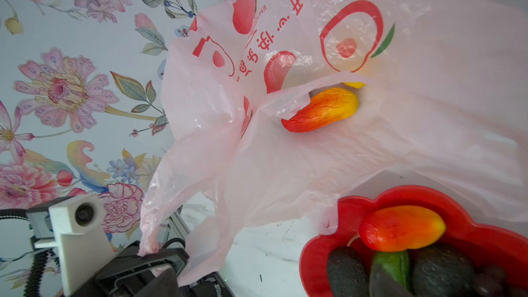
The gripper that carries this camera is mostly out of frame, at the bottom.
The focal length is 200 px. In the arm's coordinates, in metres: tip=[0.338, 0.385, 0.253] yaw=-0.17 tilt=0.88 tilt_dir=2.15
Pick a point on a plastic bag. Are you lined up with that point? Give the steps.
Plastic bag: at (480, 145)
Going straight down, the gripper lands at: (365, 230)
Offset right in the image: about 0.109 m
Offset up in the image: about 0.088 m
Image right, in the arm's axes = (cos(yaw), sin(yaw)) = (cos(-0.17), sin(-0.17)) = (0.986, -0.169)
Image up, in the arm's axes = (-sin(yaw), cos(yaw)) = (0.169, 0.986)
Move = offset right * image right + offset up * image up = 0.109 * (0.986, -0.169) + 0.088 * (0.169, 0.986) = (0.122, 0.068) m
New position = tip + move = (0.338, 0.385) + (0.122, 0.068) = (0.460, 0.453) m
Distance to move = sqrt(0.122^2 + 0.068^2) = 0.140 m
Lined up (within 0.02 m)? 0.140 >= 0.02, so no
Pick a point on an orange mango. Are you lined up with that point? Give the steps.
Orange mango: at (397, 228)
Going straight down, the gripper lands at: (365, 230)
Offset right in the image: about 0.032 m
Offset up in the image: about 0.004 m
Image right, in the arm's axes = (cos(yaw), sin(yaw)) = (cos(-0.17), sin(-0.17)) = (0.986, -0.169)
Image up, in the arm's axes = (-sin(yaw), cos(yaw)) = (0.169, 0.986)
Move = offset right * image right + offset up * image up = 0.032 * (0.986, -0.169) + 0.004 * (0.169, 0.986) = (0.032, -0.001) m
New position = tip + move = (0.338, 0.385) + (0.032, -0.001) = (0.370, 0.384) m
Distance to move = sqrt(0.032^2 + (-0.001)^2) = 0.032 m
Lined up (within 0.02 m)? 0.032 >= 0.02, so no
